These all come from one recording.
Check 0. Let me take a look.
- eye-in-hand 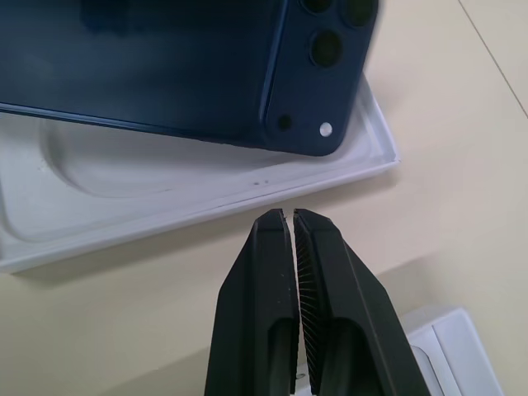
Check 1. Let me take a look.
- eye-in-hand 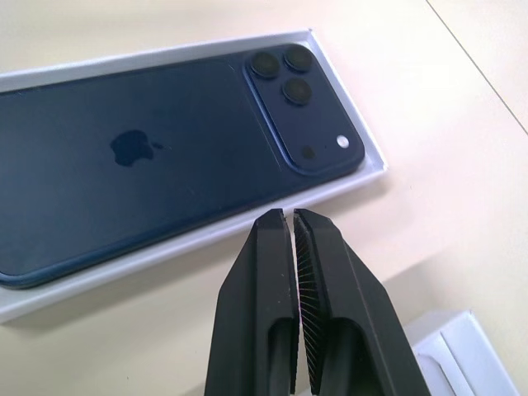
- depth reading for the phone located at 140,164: 12.7 centimeters
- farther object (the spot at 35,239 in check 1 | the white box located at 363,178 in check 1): the white box located at 363,178 in check 1
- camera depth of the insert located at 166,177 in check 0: 14.0 centimeters
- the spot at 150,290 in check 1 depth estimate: 12.7 centimeters
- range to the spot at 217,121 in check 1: 14.7 centimeters
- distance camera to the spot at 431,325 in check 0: 13.9 centimeters
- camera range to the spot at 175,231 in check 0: 13.5 centimeters
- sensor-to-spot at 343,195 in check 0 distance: 16.0 centimeters
